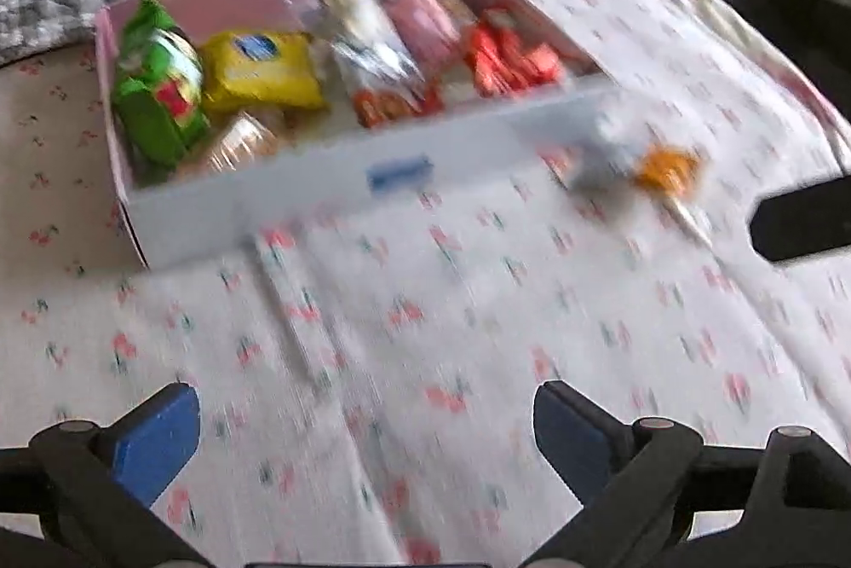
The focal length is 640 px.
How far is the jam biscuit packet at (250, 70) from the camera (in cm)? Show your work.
Physical size ≈ 5.7 cm
Opposite edges: (205, 73), (313, 68)
Size in the image = √((313 - 205)² + (73 - 68)²) = 108 px
Depth = focal length × physical size / size in the image = 640 × 5.7 / 108 = 33.8 cm
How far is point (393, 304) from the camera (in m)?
0.27
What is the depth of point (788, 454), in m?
0.08
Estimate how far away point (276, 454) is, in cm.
22.9
